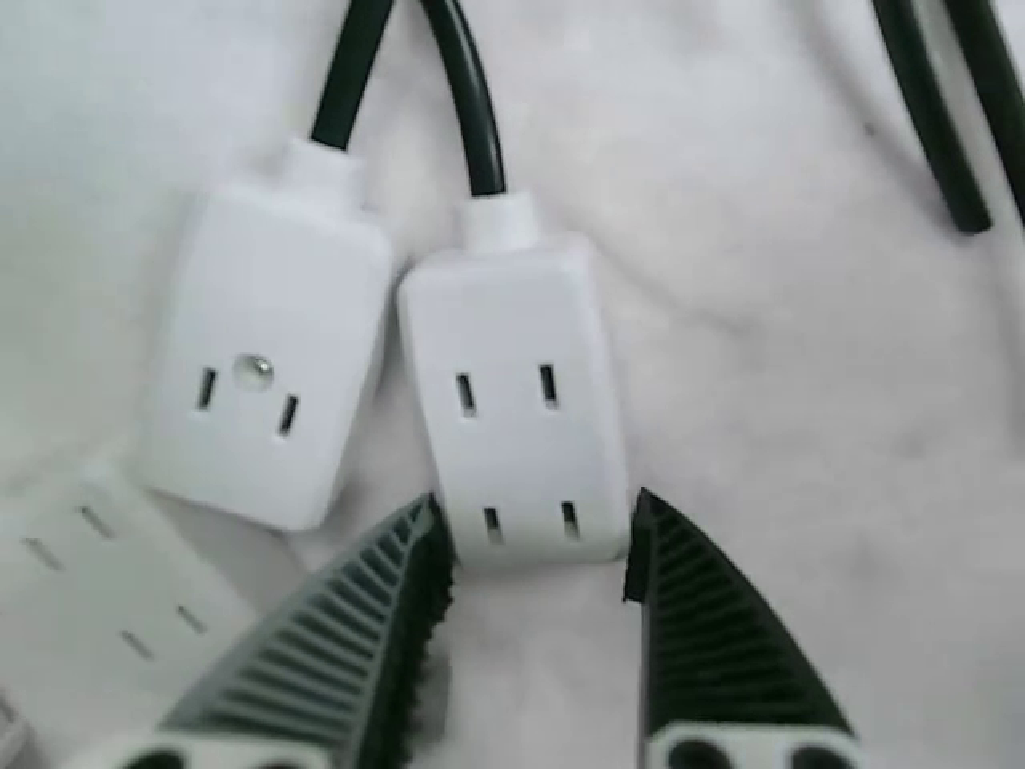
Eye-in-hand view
- The white outlet socket, length end to end?
- Best guess, 0.058 m.
- will need to grip the white outlet socket, how wide is it
- Looks like 0.029 m.
